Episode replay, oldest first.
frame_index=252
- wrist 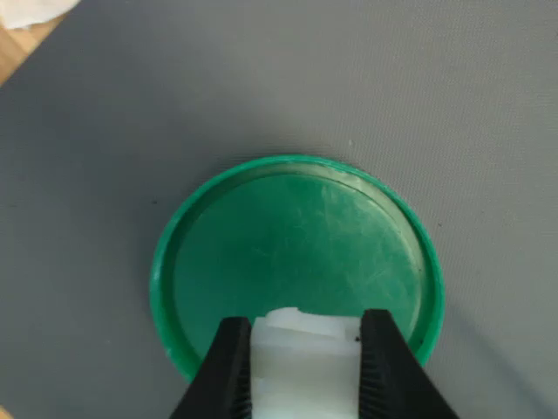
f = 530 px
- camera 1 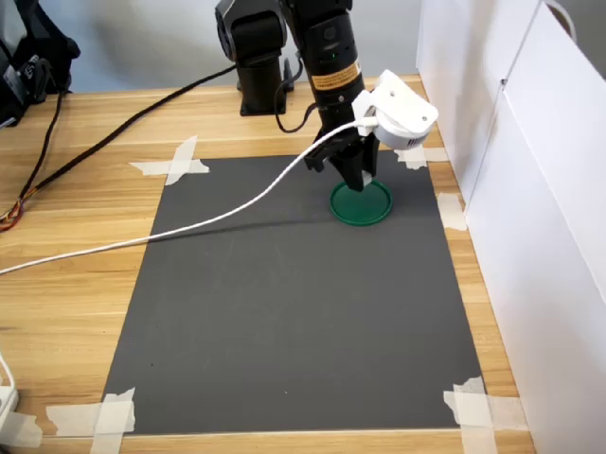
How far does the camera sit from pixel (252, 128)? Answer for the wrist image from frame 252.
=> 17.3 cm
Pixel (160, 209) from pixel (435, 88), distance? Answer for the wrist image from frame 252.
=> 9.8 cm
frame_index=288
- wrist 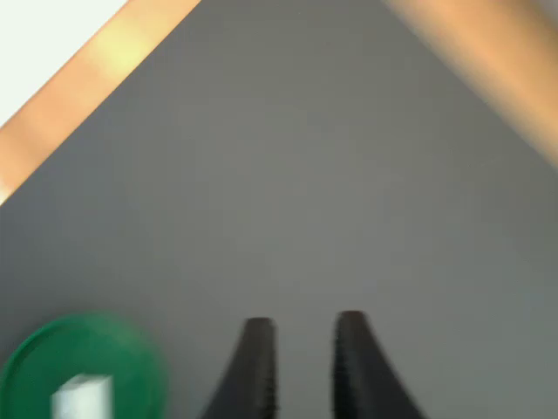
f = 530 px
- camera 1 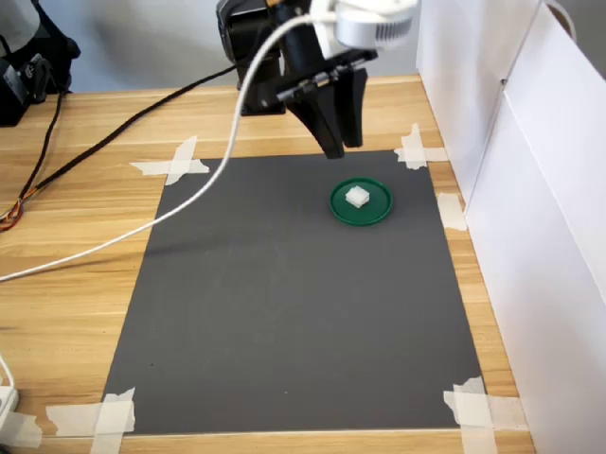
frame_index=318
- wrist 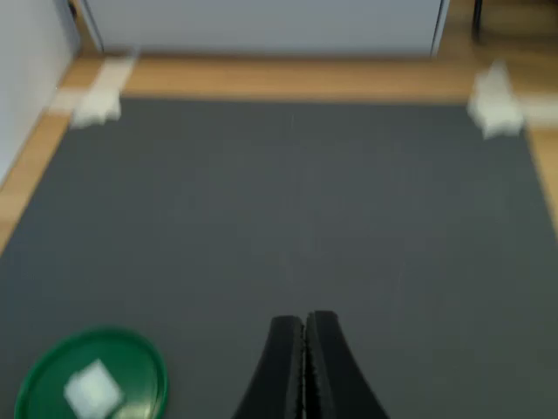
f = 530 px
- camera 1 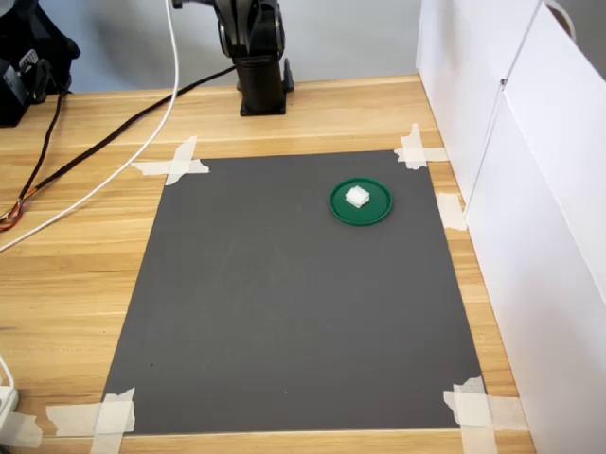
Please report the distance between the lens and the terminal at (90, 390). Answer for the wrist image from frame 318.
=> 32.8 cm
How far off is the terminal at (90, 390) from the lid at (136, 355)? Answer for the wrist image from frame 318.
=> 3.3 cm
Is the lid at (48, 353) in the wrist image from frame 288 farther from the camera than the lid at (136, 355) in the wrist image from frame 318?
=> no
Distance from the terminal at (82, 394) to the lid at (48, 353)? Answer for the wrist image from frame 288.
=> 3.1 cm
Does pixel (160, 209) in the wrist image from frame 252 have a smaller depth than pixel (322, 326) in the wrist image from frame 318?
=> no
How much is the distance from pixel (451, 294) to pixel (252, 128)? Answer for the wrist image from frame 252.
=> 8.7 cm
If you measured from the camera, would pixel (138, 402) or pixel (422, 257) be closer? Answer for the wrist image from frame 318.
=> pixel (138, 402)
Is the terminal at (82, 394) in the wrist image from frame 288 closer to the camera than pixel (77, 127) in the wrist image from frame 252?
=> no
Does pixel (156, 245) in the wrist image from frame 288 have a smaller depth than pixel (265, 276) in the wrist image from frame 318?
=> yes
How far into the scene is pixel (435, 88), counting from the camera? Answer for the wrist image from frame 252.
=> 16.7 cm
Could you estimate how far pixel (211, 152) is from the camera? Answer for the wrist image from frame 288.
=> 30.6 cm
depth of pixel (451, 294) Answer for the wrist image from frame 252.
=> 18.0 cm
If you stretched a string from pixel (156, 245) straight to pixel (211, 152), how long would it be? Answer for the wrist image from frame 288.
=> 6.2 cm
